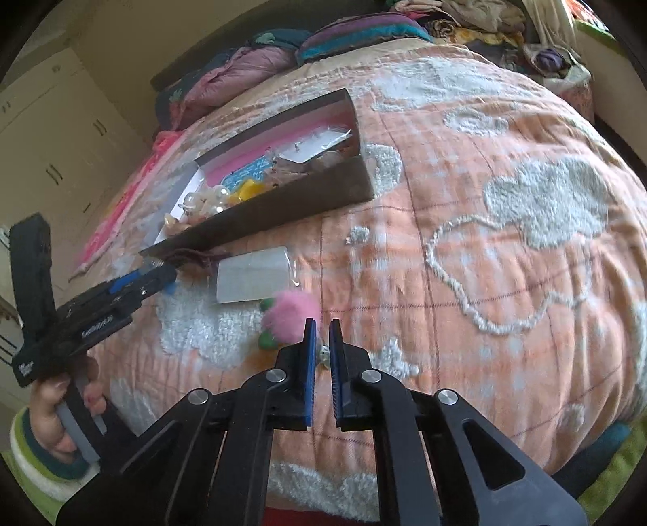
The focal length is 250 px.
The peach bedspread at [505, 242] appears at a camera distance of 13.3 cm.
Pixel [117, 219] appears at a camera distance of 62.3 cm.
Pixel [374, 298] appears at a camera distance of 15.2 cm.
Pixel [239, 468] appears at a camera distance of 4.1 cm.
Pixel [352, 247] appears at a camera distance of 18.0 cm.
